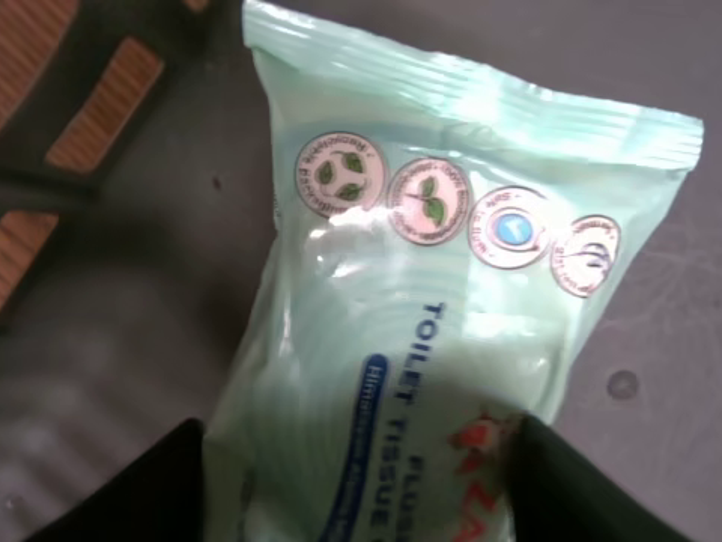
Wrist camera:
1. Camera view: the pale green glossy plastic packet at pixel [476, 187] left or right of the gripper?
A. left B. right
B.
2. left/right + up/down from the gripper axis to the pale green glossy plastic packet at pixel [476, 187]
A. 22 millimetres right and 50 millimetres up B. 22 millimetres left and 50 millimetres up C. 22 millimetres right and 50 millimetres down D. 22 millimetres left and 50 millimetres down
A.
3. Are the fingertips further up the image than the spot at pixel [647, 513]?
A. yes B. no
A.
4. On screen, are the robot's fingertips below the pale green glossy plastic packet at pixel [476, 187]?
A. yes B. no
A.
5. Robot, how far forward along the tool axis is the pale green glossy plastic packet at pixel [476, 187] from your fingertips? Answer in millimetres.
7 millimetres
